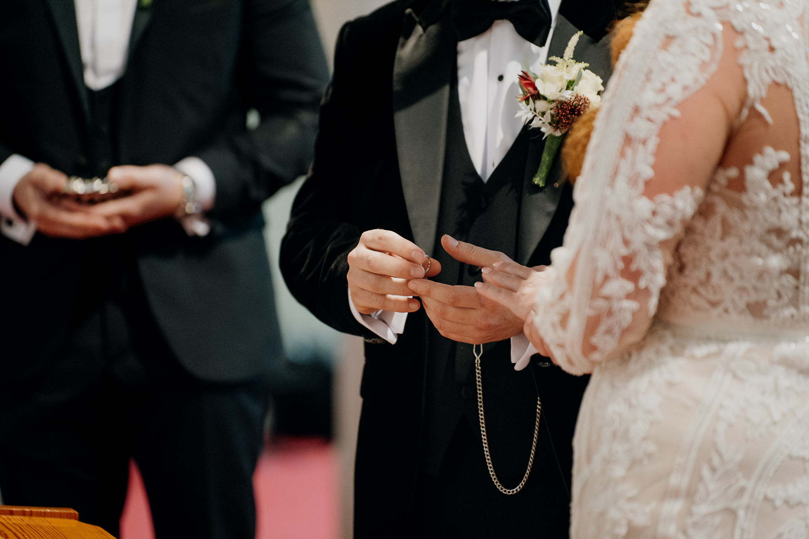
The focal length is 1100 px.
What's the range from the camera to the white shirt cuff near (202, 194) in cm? The distance from the camera to the white shirt cuff near (202, 194) comes out to 174 centimetres.
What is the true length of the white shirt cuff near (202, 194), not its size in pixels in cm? Judging from the image, the white shirt cuff near (202, 194) is about 13 centimetres long.
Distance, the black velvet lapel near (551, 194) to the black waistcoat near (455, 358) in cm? In the real scene, the black velvet lapel near (551, 194) and the black waistcoat near (455, 358) are separated by 24 centimetres, point to point.
